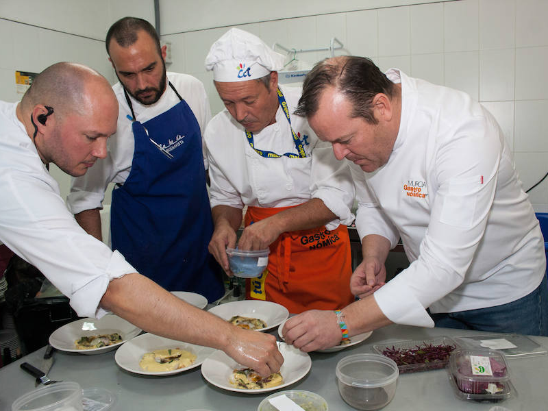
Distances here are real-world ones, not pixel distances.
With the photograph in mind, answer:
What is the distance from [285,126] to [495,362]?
1.25 m

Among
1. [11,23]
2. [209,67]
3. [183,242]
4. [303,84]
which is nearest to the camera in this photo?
[303,84]

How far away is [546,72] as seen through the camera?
3.12m

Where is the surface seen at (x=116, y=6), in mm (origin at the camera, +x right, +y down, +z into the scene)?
(-1438, -1814, 4206)

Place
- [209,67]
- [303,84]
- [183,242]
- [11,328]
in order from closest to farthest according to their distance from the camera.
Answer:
[303,84]
[209,67]
[183,242]
[11,328]

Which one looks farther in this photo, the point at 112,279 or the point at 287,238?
the point at 287,238

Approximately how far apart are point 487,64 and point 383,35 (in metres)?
0.78

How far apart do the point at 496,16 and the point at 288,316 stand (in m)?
2.74

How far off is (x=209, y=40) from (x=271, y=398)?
3.46 meters

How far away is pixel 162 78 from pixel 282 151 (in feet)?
2.23

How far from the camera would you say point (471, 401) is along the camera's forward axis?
1.11 meters

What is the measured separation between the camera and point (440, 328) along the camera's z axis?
1.50 metres

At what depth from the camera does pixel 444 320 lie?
64.5 inches

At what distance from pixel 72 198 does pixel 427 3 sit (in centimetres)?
274

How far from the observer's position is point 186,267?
2301 millimetres

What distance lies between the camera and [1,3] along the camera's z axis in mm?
3286

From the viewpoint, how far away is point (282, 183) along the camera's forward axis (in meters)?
2.03

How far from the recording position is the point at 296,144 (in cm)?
202

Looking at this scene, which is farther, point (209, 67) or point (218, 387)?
point (209, 67)

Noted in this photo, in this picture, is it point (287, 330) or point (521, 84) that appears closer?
point (287, 330)

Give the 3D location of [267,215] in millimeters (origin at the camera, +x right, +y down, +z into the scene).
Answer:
(-29, 45, 2078)

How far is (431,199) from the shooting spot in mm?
1394

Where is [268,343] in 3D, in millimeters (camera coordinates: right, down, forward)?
(-14, 382, 1265)
